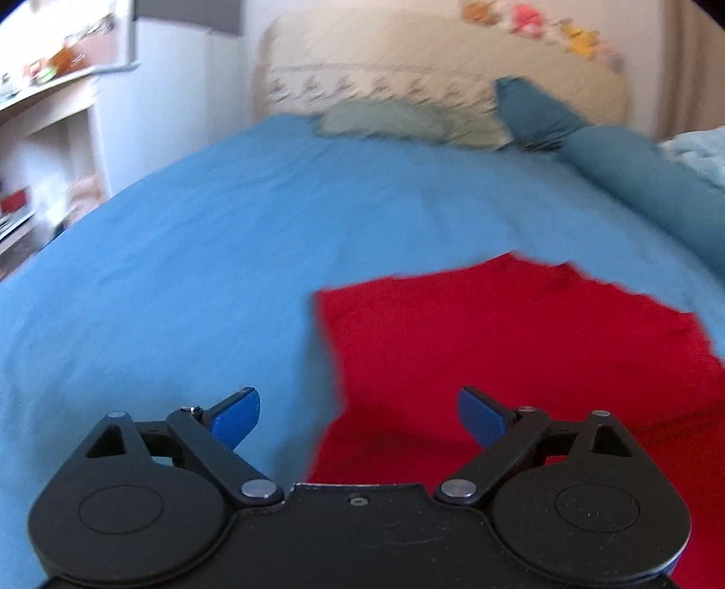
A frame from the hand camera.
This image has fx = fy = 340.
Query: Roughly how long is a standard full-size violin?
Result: About 60 cm
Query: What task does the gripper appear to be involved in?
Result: Handling or folding a piece of fabric
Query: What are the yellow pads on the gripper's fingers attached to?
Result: The pads are blue, not yellow, and they're attached to the black gripper fingers.
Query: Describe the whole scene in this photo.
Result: A black two-fingered gripper with blue pads is in front of a bed, with a red piece of fabric spread on the blue bedding. Pillows and a pale headboard are at the far end, with some colourful soft toys above it. A white shelf or desk holding assorted items stands on the left.
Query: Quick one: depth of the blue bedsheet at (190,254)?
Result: Somewhere near 31.7 centimetres.
